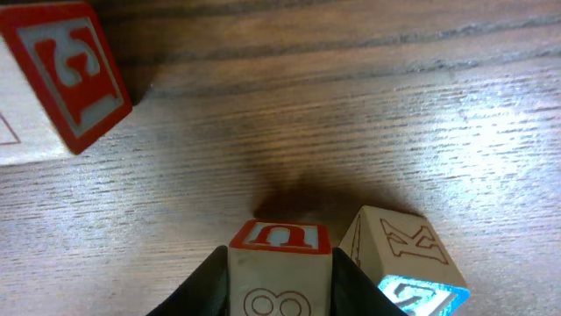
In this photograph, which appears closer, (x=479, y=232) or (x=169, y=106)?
(x=169, y=106)

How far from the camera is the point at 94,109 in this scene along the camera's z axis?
70 millimetres

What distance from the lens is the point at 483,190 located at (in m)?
0.101

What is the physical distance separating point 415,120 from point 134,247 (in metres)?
0.121

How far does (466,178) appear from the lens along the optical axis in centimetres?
9.9

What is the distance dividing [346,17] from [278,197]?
0.206 feet

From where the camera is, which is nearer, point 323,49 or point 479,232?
point 323,49

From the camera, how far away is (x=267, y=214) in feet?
0.361

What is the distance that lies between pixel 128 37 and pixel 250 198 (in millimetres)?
64

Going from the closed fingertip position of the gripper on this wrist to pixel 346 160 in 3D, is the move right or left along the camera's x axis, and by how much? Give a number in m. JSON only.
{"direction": "right", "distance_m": 0.023}

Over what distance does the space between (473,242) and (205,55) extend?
0.124m

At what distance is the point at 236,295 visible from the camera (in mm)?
82

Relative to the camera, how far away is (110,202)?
109mm

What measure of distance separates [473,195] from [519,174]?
0.015 metres

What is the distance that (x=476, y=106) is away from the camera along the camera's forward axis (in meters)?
0.085

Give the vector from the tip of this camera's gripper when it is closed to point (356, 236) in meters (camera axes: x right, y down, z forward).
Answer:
(0.029, -0.006, 0.009)

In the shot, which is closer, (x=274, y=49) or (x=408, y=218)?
(x=274, y=49)

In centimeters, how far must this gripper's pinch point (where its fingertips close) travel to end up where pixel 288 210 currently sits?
2.1

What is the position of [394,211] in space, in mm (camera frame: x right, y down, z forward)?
(44, 21, 107)

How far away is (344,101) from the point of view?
0.085m

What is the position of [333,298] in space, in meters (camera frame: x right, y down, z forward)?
(0.016, 0.042, 0.084)

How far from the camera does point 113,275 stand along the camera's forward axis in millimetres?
132

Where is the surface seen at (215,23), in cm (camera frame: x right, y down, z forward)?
(-1.7, -3.5, 7.5)

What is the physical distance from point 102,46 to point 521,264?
17.6 cm

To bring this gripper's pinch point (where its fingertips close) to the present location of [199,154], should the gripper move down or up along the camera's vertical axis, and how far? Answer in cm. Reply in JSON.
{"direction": "up", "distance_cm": 3.6}
